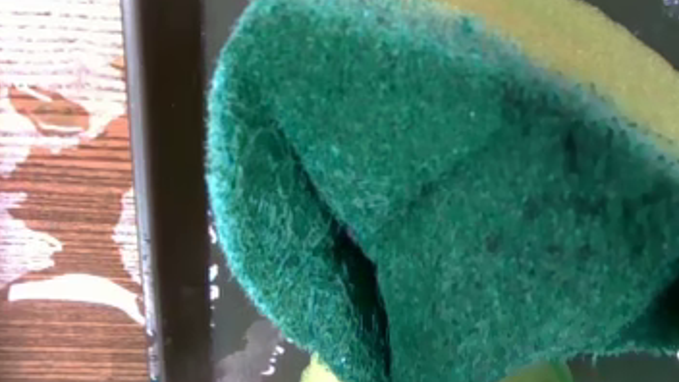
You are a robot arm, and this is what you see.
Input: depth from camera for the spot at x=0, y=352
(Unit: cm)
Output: 19.0
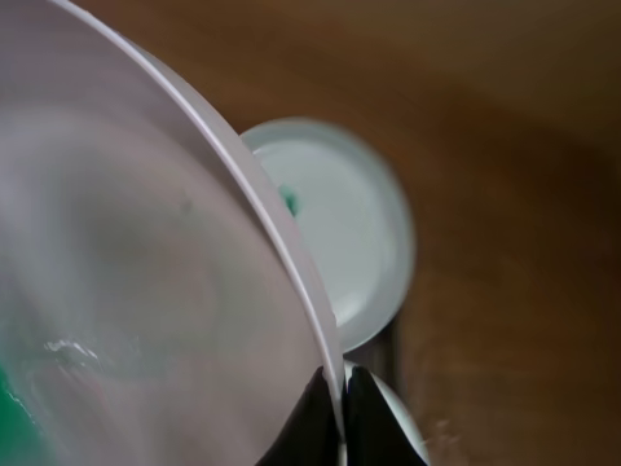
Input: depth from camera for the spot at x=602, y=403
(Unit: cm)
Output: 47.0
